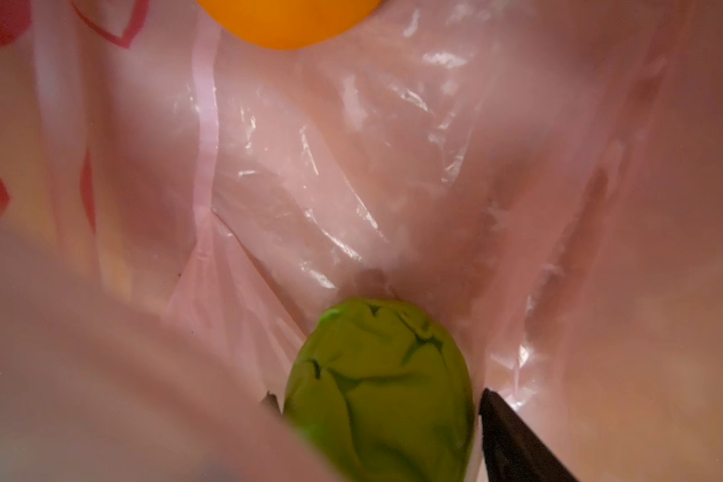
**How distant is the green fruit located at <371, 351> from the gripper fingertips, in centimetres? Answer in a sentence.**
Distance is 2.0cm.

